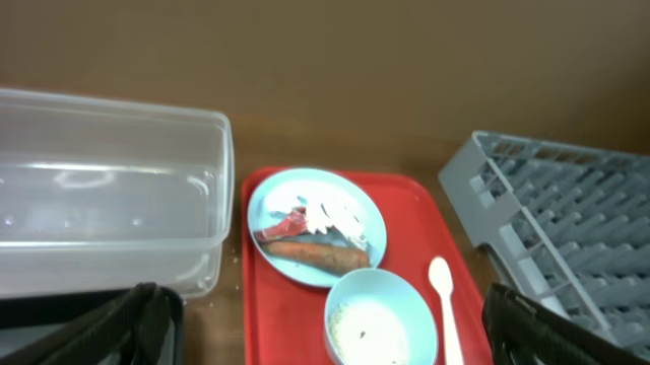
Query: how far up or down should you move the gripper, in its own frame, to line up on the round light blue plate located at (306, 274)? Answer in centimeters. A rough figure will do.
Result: 19 cm down
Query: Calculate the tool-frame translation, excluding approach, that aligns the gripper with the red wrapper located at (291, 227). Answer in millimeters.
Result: 41 mm left, then 155 mm down
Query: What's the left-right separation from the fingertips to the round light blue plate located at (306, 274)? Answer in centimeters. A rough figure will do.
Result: 2 cm left
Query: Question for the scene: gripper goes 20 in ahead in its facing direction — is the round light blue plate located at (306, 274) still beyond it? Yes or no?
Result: no
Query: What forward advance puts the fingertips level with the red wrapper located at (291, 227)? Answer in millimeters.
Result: 270 mm
